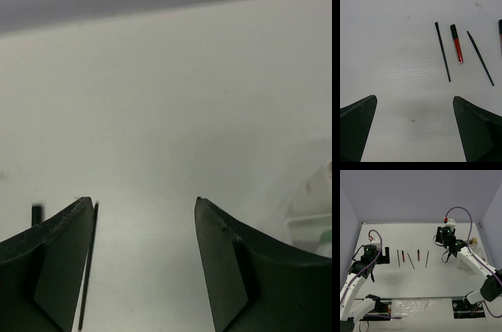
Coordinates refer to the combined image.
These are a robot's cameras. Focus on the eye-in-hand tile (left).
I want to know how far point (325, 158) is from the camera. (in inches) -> about 15.4 in
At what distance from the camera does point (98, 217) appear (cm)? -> about 37.6 cm
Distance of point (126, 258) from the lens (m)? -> about 0.361 m
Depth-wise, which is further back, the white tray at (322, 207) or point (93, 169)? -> point (93, 169)
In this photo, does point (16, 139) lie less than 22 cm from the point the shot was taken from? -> nope
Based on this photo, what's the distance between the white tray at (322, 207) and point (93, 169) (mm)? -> about 281 mm
